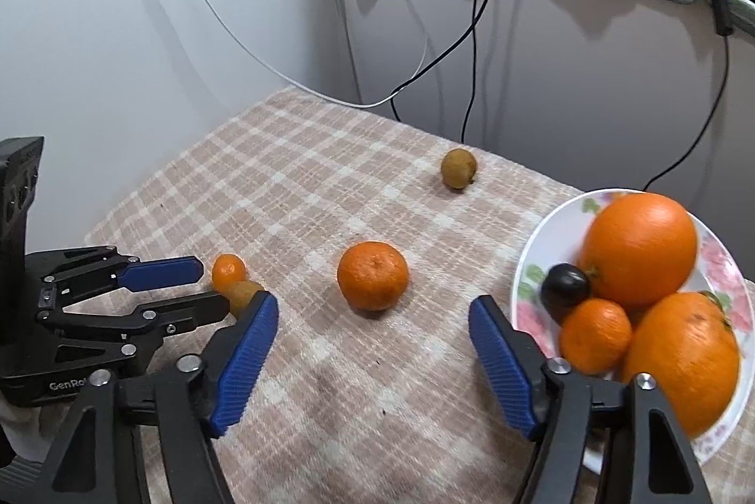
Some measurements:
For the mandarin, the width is 1.5 inches.
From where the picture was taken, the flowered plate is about 5.9 inches away.
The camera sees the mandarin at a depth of 6.6 inches.
